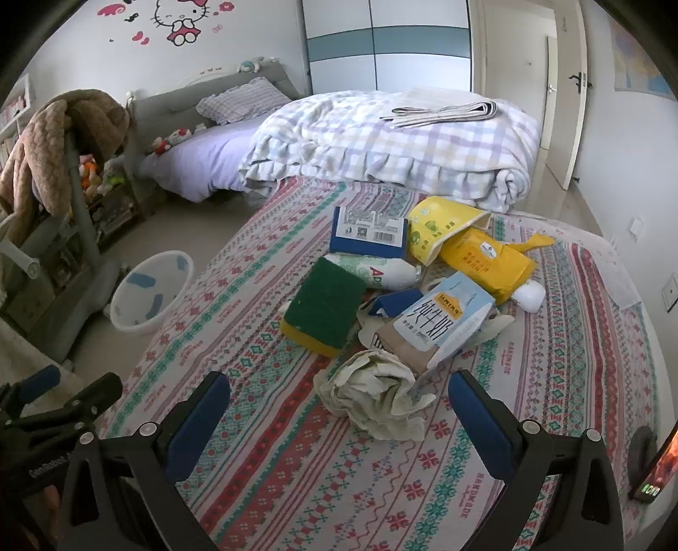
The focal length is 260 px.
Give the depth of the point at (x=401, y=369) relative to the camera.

approx. 163 mm

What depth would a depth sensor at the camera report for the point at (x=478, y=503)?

approx. 135 mm

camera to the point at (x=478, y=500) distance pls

approx. 137 mm

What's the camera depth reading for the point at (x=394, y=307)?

approx. 255 mm

